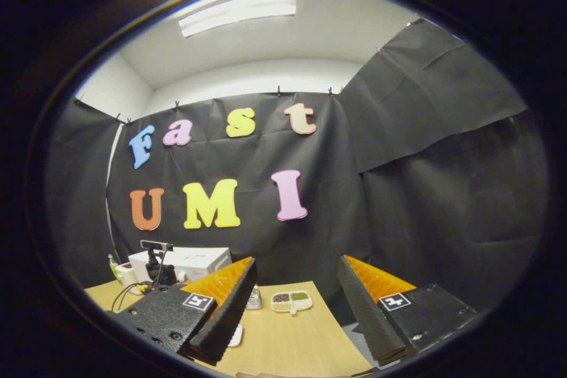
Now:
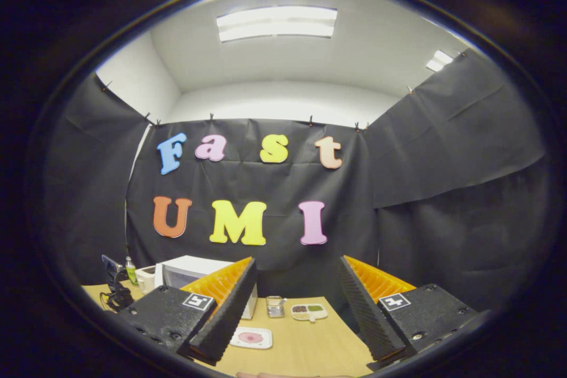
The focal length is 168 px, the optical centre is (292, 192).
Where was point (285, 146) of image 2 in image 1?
[251, 118]
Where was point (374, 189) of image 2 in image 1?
[356, 153]
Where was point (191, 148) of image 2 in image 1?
[160, 137]
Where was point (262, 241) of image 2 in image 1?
[237, 221]
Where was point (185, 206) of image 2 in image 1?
[158, 196]
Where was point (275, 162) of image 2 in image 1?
[242, 136]
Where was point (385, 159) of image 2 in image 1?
[363, 118]
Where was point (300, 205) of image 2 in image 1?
[273, 176]
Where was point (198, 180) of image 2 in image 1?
[168, 167]
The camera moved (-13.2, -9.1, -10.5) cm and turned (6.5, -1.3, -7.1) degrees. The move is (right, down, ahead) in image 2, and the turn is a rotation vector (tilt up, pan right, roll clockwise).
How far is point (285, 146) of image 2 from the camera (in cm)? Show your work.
Same point in image 1: (251, 118)
Lens distortion: too large to triangulate
Estimated depth ≈ 116.4 cm
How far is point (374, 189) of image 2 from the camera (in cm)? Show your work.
Same point in image 1: (356, 153)
Lens distortion: too large to triangulate
Estimated depth ≈ 111.5 cm
